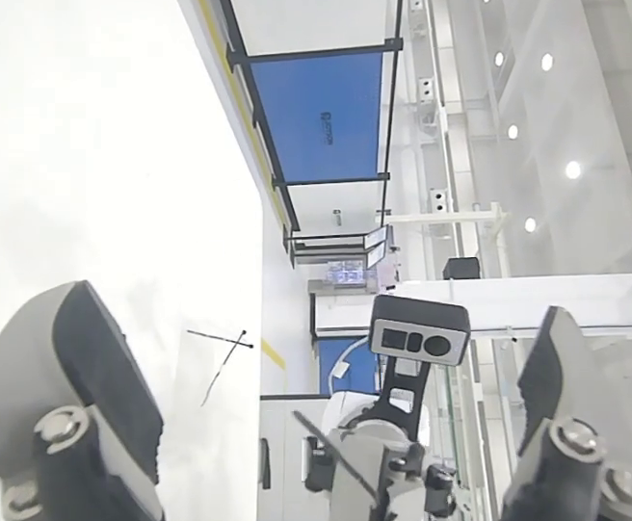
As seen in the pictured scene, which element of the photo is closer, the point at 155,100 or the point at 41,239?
the point at 41,239

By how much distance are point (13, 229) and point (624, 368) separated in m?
5.192

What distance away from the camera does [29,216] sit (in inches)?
9.63

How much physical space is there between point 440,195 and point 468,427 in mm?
3169

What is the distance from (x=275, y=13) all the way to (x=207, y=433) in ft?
7.637

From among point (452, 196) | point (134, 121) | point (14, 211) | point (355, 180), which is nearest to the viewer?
point (14, 211)

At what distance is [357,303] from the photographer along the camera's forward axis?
5201 millimetres

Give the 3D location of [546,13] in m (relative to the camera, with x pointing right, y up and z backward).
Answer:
(2.747, 2.920, -5.237)

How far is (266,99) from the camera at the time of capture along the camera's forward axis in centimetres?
282.2

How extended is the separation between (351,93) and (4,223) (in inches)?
109.80

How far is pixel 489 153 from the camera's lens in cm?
638.3

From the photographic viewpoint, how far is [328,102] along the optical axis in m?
2.841

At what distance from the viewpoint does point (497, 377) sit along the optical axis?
5.444 m

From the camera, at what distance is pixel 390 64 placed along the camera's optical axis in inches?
102.24

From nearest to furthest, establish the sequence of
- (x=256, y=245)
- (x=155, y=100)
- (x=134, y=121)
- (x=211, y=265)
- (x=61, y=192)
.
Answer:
(x=61, y=192) < (x=134, y=121) < (x=155, y=100) < (x=211, y=265) < (x=256, y=245)

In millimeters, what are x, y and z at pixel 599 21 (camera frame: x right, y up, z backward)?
(2979, 2499, -4599)

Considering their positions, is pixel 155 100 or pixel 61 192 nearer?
pixel 61 192

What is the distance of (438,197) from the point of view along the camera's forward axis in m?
6.248

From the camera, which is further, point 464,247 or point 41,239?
point 464,247

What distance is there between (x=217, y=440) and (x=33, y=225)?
1.193 feet

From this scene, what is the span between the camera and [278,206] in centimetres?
387.0

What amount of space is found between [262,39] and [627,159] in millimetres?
3802

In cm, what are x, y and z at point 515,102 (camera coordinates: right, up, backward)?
(273.4, 214.0, -594.8)
